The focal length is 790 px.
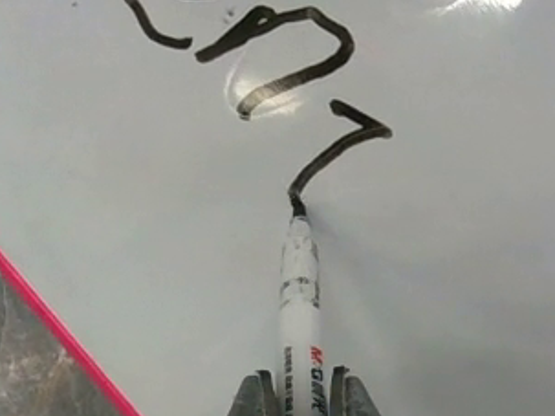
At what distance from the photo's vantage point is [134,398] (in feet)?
0.785

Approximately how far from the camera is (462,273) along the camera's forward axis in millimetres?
178

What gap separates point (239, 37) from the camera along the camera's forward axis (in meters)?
0.179

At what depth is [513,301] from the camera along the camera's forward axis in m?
0.176

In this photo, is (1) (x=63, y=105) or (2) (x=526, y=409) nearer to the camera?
(2) (x=526, y=409)

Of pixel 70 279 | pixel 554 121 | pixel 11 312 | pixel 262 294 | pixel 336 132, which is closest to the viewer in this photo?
pixel 554 121

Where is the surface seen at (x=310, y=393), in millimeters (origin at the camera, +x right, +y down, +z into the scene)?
(5, 30, 124)

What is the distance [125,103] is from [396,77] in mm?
68

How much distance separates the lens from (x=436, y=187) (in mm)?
173

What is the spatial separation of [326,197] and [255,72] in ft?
0.105

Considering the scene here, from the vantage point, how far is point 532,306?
174 mm

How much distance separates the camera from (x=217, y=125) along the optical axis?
19.0cm

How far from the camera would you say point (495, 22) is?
6.10 inches

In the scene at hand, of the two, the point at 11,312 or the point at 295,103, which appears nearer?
the point at 295,103

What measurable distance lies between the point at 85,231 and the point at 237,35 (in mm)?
74

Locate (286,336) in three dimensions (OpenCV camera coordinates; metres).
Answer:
(0.002, 0.025, 0.150)

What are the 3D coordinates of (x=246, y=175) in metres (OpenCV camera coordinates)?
(-0.007, -0.007, 0.192)

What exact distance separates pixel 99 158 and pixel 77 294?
0.045 m

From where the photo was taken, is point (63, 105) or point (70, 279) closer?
point (63, 105)

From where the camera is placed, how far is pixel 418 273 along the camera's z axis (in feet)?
0.600

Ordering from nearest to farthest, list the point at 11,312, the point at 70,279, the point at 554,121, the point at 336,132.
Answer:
the point at 554,121
the point at 336,132
the point at 70,279
the point at 11,312

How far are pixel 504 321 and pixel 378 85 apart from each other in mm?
61

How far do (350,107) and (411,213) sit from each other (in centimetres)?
2.7
